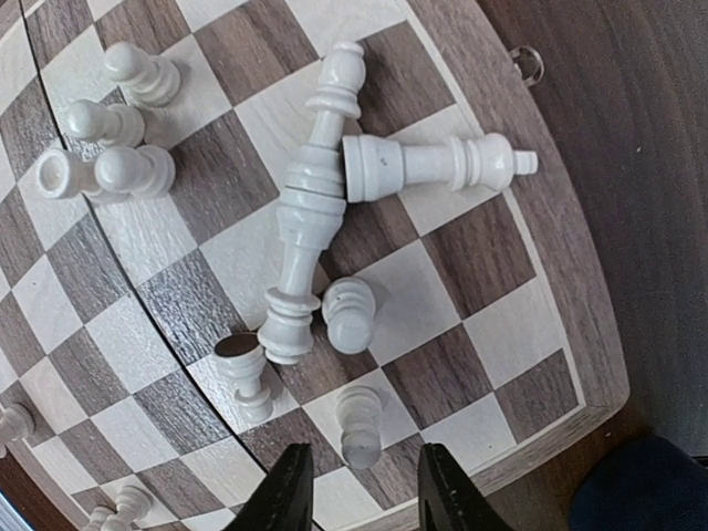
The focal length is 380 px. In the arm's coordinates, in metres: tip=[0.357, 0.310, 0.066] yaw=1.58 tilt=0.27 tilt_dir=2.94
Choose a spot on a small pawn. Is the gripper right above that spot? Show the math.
Small pawn: at (151, 80)
Spot straight below the gripper: (365, 462)
Offset right in the picture: about -0.057 m
Offset up in the picture: about 0.107 m
Picture right, in the arm's axes = (cos(yaw), sin(yaw)) = (cos(1.58), sin(1.58)) = (-0.009, 1.000)
Picture up, in the arm's axes = (-sin(yaw), cos(yaw)) = (-1.000, -0.009)
Move = offset right * picture right + offset up * picture up = -0.057 * (-0.009, 1.000) + 0.107 * (-1.000, -0.009) = (-0.106, -0.058) m
Goal = tip + move = (0.357, 0.310) + (-0.106, -0.058) = (0.251, 0.252) m
Distance to move = sqrt((-0.106)^2 + (-0.058)^2) = 0.121 m
Lined up (within 0.02 m)? 0.121 >= 0.02, so no
